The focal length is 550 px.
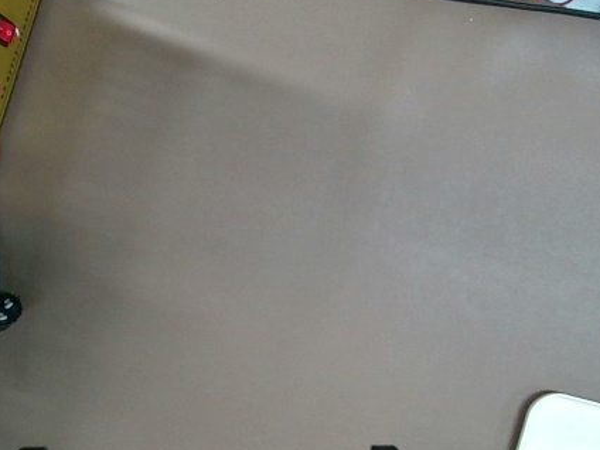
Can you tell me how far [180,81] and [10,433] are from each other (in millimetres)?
420

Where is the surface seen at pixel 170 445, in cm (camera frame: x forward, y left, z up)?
(57.6, 14.1, -23.9)

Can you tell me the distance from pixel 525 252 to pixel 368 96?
24.0 cm

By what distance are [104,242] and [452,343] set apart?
390 mm

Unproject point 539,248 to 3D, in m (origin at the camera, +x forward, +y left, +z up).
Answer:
(0.608, -0.260, -0.026)

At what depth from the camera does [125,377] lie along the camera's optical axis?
573mm

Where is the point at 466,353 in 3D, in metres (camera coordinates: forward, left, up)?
(0.602, -0.182, -0.141)

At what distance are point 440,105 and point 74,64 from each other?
38.6cm

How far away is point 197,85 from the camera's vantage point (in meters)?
0.580

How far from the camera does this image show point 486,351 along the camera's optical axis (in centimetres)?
60.3

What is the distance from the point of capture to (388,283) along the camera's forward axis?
1.946 ft

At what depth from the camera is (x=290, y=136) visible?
586 mm

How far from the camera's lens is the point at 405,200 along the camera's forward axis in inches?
23.39

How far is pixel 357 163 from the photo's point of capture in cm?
59.1

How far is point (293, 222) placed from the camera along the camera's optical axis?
58.6 cm

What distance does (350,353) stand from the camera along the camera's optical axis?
1.936 feet

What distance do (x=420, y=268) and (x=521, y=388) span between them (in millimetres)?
176

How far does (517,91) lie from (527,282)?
0.675 ft

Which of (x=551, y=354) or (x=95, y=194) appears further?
(x=551, y=354)
